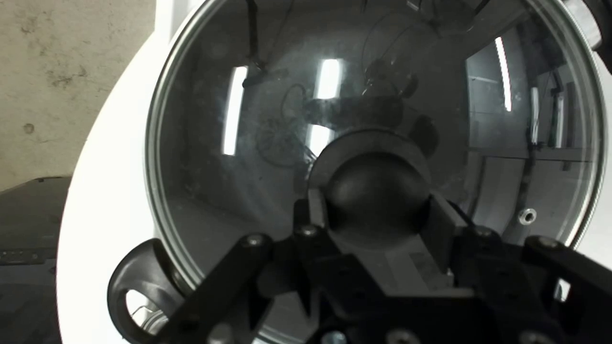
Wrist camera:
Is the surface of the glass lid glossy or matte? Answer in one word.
Glossy
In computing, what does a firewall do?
Filters network traffic
What is the true 3D distance from the round black knob at <377, 183> to the surface at <373, 151>? Use a full sentence.
As the crow flies, the round black knob at <377, 183> to the surface at <373, 151> is 0.7 inches.
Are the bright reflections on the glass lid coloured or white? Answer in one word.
White
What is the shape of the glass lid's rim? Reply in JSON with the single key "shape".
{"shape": "round"}
